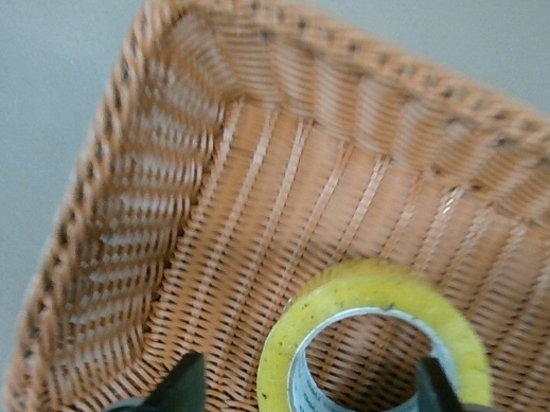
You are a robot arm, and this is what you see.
Lining my fingers up with the brown wicker basket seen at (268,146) takes a sideways move of 29 mm to the left.
The photo places the brown wicker basket at a depth of 238 mm.
